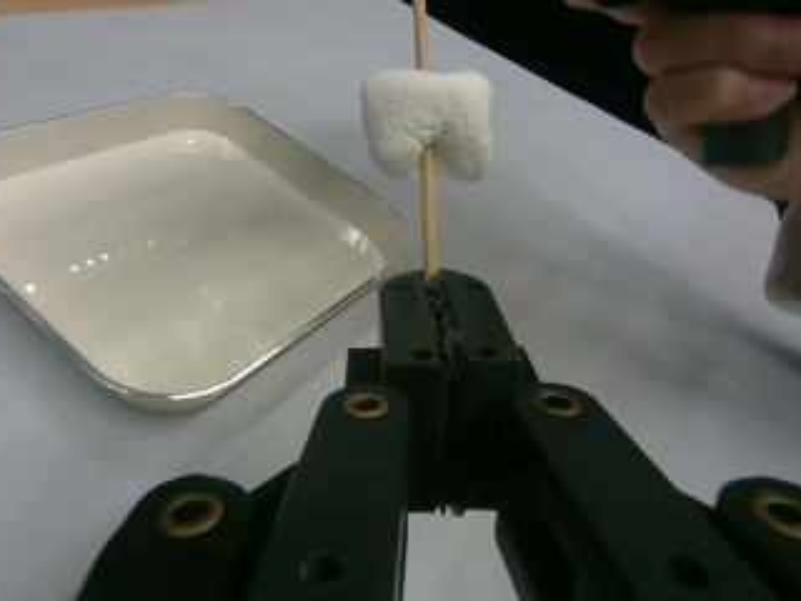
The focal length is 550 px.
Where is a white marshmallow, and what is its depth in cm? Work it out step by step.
Pixel: (426, 106)
Opposite edges: (364, 125), (486, 125)
Apparent span = 486 - 364 = 122 px
Real span: about 2.8 cm
Depth = focal length * real span / apparent span = 550 * 2.8 / 122 = 12.6 cm
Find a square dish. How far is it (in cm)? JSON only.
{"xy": [176, 239], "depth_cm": 22.8}
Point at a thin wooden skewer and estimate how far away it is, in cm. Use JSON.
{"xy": [426, 161], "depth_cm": 13.2}
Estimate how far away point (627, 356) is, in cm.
26.0
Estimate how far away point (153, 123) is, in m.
0.269
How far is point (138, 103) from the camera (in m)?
0.260
